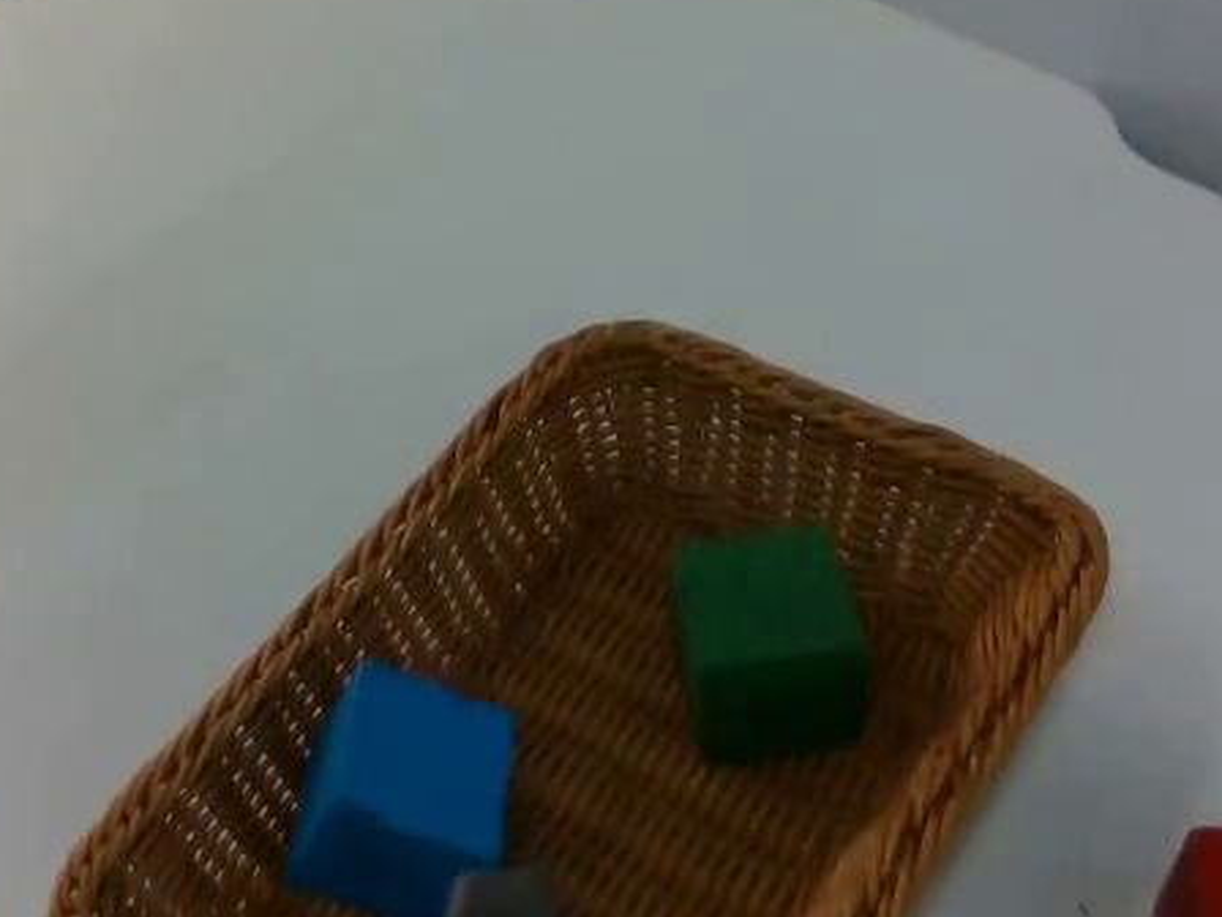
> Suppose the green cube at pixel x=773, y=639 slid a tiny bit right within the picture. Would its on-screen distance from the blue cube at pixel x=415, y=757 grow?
Yes.
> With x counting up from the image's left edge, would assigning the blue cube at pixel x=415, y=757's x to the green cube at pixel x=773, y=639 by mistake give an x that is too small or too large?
Too small.
